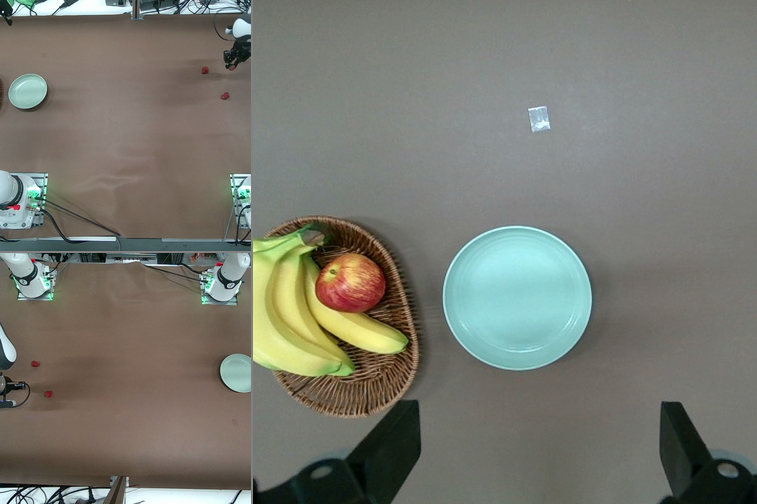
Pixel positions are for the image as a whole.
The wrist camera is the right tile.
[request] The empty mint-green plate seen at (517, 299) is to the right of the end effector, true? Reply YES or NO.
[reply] NO
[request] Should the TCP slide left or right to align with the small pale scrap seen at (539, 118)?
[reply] left
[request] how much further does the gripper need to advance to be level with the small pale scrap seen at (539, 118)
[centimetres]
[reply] 38.6
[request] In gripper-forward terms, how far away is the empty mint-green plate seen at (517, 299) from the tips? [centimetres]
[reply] 39.8
